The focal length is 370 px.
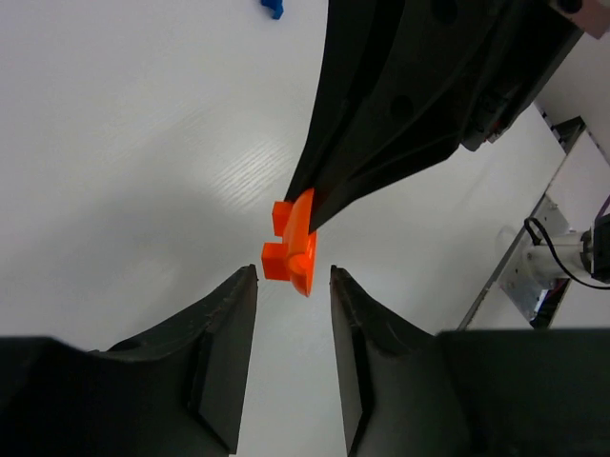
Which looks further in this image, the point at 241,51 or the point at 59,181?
the point at 241,51

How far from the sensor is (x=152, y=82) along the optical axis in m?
0.373

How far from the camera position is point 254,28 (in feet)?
1.422

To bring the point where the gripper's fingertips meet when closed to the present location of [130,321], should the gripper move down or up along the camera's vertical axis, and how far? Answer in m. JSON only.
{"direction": "down", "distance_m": 0.064}

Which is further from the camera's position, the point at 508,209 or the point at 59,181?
the point at 508,209

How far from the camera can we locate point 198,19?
1.327 feet

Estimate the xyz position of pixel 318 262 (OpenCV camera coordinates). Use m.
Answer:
(0.012, 0.038, 0.424)

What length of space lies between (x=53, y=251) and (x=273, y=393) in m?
0.243

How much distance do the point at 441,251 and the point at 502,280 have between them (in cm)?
12.1

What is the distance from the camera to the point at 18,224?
30.8 cm

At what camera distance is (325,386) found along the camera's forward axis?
40.5 centimetres

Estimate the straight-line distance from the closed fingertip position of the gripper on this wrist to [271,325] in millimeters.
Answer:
255

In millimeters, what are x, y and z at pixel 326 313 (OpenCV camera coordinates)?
(20, 95, 418)

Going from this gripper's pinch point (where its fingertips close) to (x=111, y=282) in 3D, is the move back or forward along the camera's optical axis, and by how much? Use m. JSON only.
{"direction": "forward", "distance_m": 0.182}

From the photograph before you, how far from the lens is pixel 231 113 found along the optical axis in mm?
405

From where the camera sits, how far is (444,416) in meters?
0.036

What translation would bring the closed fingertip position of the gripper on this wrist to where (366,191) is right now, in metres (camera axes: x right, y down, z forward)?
(0.033, -0.036, 0.023)

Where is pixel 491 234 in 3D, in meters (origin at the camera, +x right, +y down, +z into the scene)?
(0.274, 0.008, 0.556)

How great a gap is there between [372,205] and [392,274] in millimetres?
90

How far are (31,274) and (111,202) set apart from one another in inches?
3.39

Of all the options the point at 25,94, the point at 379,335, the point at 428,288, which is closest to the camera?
the point at 379,335

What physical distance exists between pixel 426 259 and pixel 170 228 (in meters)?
0.322

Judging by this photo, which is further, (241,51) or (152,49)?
(241,51)

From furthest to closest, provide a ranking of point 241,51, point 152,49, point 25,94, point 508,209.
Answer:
1. point 508,209
2. point 241,51
3. point 152,49
4. point 25,94

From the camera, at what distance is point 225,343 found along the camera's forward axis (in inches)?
3.73

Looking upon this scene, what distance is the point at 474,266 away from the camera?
531 millimetres

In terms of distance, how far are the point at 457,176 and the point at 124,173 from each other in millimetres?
435
